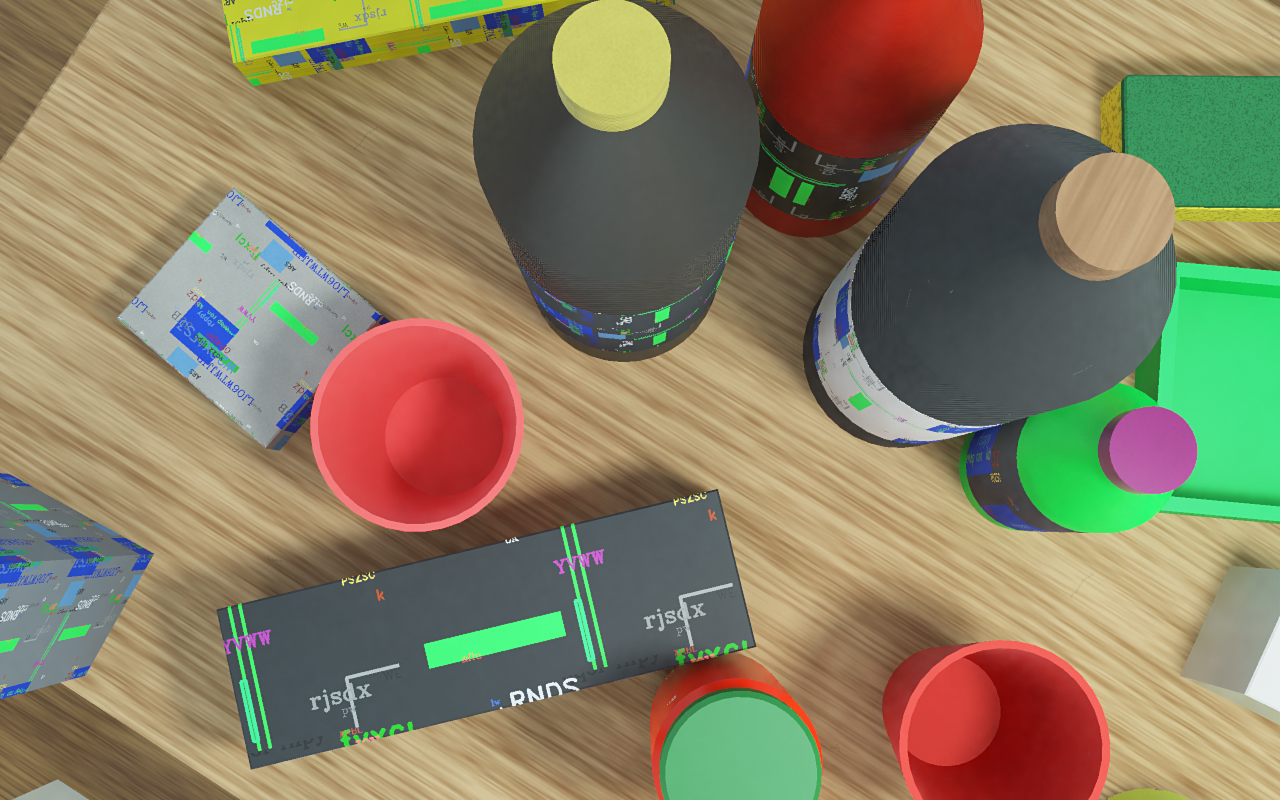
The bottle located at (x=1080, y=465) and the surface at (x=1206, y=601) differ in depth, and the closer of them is the bottle located at (x=1080, y=465).
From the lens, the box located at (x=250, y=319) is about 26 inches away.
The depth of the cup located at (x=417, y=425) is 26 inches.
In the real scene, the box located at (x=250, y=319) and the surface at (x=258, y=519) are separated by 4 inches, point to point.
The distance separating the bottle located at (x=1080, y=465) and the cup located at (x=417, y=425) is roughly 12 inches.
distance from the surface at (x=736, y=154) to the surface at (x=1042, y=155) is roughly 3 inches
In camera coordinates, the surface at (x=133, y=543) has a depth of 26 inches.
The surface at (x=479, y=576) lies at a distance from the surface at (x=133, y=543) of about 7 inches.
